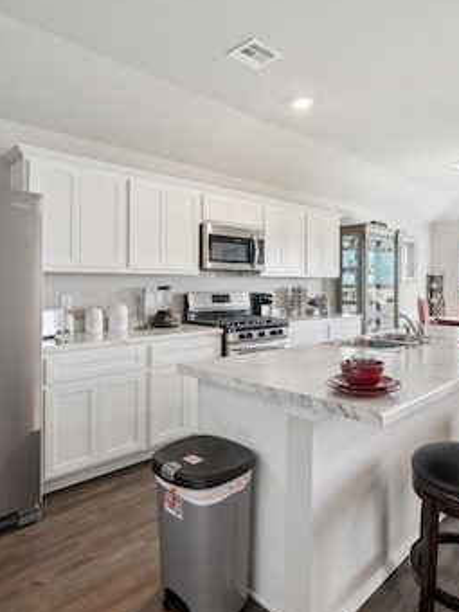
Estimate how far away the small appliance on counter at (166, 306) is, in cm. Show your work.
Edges: (164, 285), (164, 328)
Actual span ≈ 39.7 cm
Apparent span = 328 − 285 = 43 px
Focal length ≈ 420 px
Distance = focal length × actual span ÷ apparent span = 420 × 39.7 ÷ 43 = 387.8 cm
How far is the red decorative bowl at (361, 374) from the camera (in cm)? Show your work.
Edges: (339, 375), (384, 375)
Actual span ≈ 15.5 cm
Apparent span = 384 − 339 = 45 px
Distance = focal length × actual span ÷ apparent span = 420 × 15.5 ÷ 45 = 144.7 cm
